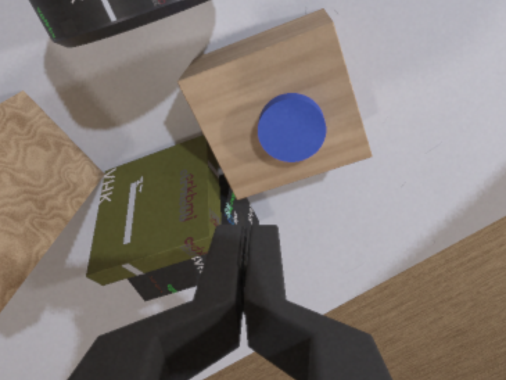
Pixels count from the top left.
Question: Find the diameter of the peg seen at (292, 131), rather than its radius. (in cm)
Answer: 3.4

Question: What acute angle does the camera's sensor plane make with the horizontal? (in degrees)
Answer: 33

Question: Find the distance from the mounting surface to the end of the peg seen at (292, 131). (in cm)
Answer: 0.9

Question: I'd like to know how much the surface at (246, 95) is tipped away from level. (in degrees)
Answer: 0

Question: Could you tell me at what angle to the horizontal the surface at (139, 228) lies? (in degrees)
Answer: 68

